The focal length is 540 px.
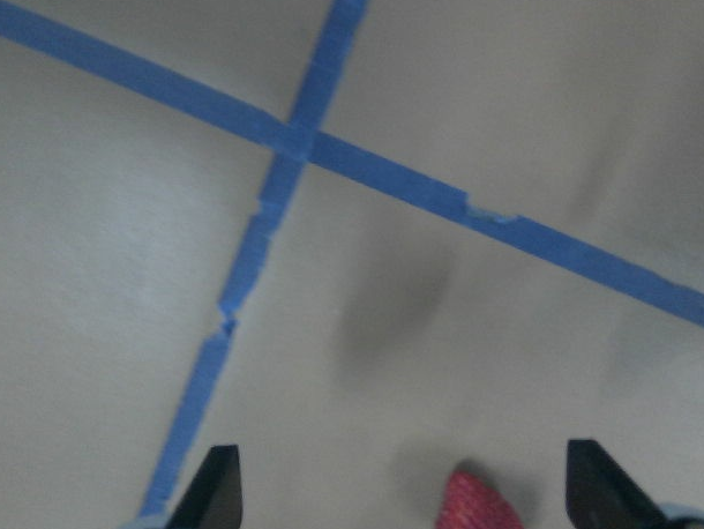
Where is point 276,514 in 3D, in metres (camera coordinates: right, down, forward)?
(-0.029, 0.097, 0.208)

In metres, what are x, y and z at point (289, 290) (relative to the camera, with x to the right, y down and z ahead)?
(-0.021, 0.009, 0.177)

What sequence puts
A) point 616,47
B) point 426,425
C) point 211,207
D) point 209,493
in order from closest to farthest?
point 209,493, point 616,47, point 211,207, point 426,425

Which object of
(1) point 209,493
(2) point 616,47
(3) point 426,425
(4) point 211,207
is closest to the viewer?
(1) point 209,493

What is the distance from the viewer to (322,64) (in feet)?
0.505

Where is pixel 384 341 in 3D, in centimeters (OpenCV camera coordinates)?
(1.1, 2.6, 18.1)

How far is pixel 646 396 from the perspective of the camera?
7.15 inches

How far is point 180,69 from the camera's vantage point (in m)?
0.157

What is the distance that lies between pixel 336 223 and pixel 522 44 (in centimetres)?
7.4

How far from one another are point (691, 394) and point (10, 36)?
244 mm

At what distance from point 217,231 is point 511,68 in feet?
0.332

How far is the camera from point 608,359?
178 millimetres

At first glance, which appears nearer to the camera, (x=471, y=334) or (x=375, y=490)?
(x=471, y=334)

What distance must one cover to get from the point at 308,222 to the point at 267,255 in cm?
1.8

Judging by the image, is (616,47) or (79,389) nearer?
(616,47)

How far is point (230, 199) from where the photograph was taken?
168mm

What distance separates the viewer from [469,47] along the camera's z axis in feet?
0.493

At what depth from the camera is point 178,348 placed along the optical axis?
7.34 inches

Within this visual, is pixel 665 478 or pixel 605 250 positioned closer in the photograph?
pixel 605 250

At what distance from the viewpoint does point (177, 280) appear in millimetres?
178

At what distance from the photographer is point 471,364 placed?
0.597 feet

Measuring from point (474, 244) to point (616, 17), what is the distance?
0.074m

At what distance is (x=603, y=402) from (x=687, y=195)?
7.4 centimetres
